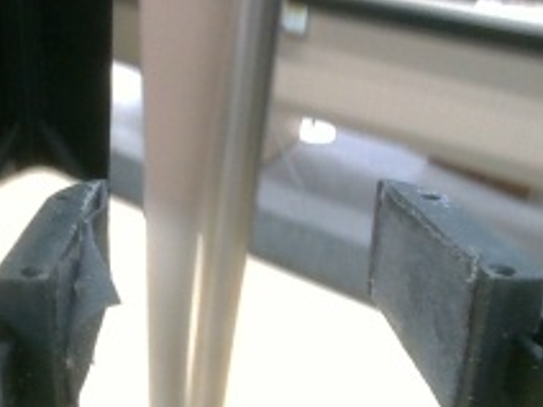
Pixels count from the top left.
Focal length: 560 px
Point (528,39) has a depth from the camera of 41 in.
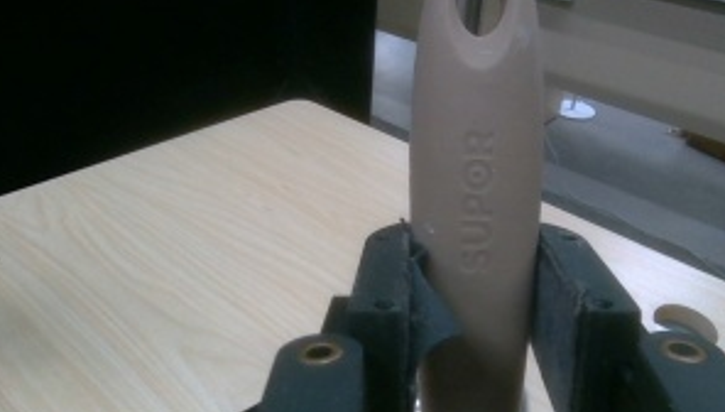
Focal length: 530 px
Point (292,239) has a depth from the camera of 19 in.
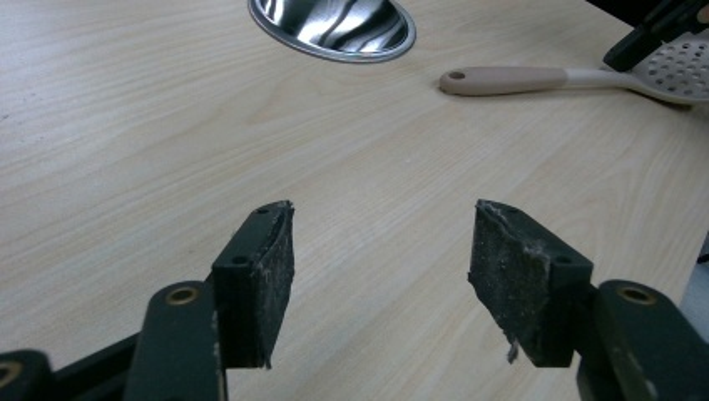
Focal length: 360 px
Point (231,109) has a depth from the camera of 9 in.
